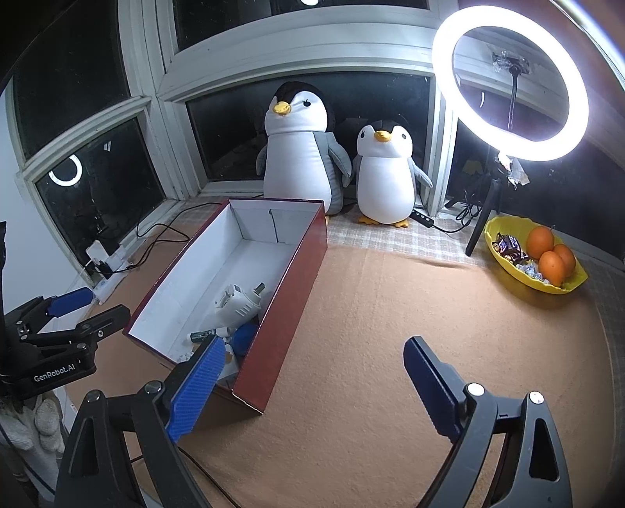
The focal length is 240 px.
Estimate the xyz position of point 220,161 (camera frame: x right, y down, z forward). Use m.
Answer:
(-0.287, -0.337, 0.645)

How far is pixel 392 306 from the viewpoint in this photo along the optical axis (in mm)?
351

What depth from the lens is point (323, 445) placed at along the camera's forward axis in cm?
22.7

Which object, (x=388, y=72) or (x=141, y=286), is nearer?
(x=388, y=72)

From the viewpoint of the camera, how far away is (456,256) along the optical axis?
40.8 centimetres

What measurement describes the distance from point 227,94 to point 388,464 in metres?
0.787

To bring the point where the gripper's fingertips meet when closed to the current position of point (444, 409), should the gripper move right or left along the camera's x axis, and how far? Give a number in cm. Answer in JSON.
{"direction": "right", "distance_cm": 4.5}

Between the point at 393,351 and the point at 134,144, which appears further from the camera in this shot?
the point at 134,144

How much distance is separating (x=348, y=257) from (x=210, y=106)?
555mm

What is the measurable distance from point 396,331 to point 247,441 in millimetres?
249

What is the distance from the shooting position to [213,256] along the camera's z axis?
0.413 metres

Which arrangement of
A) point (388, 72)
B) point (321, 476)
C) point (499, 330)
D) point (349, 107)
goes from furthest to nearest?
1. point (349, 107)
2. point (388, 72)
3. point (499, 330)
4. point (321, 476)

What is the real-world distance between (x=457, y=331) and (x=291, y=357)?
246mm

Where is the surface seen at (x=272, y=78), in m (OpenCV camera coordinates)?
(-0.094, -0.443, 0.416)

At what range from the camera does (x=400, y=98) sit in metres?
0.382

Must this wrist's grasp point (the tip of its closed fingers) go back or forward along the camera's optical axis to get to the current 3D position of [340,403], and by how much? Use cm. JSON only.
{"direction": "forward", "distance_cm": 13.3}

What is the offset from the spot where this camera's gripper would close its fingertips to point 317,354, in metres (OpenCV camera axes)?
(0.004, 0.074, 0.182)

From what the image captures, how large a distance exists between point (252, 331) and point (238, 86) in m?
0.563

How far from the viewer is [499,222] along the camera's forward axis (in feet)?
1.316

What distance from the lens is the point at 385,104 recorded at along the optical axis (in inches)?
15.86

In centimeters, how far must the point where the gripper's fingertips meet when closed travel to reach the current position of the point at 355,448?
19.5

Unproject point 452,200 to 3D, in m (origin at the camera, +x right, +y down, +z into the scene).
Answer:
(0.322, -0.165, 0.475)

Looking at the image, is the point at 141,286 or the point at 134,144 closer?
the point at 141,286

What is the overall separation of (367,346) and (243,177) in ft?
1.951

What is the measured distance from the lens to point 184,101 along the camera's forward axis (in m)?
0.488

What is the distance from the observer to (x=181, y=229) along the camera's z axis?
1.845 ft

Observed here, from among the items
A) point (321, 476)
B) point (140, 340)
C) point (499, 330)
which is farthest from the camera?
point (499, 330)
